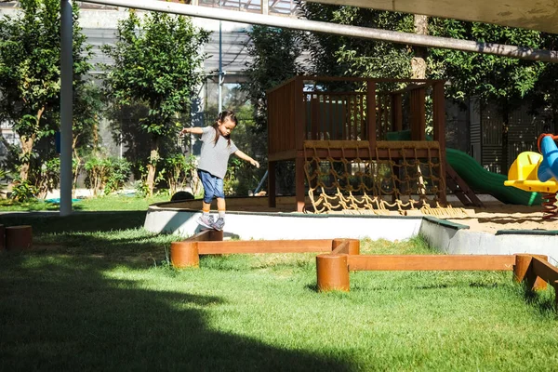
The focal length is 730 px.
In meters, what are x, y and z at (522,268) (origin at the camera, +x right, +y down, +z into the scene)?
(1.80, 0.61, 5.39)

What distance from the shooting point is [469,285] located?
572 centimetres

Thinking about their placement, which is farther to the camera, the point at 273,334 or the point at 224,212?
the point at 224,212

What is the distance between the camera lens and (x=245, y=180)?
21.1m

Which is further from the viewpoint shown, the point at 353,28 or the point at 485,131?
the point at 485,131

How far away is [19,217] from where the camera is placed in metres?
13.3

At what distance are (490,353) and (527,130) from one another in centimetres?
1970

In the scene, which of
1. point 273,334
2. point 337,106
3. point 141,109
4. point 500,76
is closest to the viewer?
point 273,334

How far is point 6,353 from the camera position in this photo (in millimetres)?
3500

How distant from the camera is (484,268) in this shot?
536 centimetres

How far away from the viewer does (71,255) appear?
26.3 feet

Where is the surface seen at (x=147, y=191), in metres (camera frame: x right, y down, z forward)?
(-3.72, 0.14, 20.62)

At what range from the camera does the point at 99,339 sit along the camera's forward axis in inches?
149

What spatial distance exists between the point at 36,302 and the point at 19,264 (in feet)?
7.64

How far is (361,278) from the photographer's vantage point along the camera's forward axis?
20.0 feet

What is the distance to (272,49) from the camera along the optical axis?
2025 centimetres

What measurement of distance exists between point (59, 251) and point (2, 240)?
636mm

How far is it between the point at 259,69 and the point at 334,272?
15.4 metres

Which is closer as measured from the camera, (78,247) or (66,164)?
(78,247)

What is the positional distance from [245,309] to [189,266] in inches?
79.5

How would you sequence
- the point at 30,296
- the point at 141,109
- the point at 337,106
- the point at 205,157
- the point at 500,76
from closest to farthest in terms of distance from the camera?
the point at 30,296 → the point at 205,157 → the point at 337,106 → the point at 500,76 → the point at 141,109

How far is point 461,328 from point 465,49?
6.60 metres

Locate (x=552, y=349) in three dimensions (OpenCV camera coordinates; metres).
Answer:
(1.34, 0.80, 3.58)
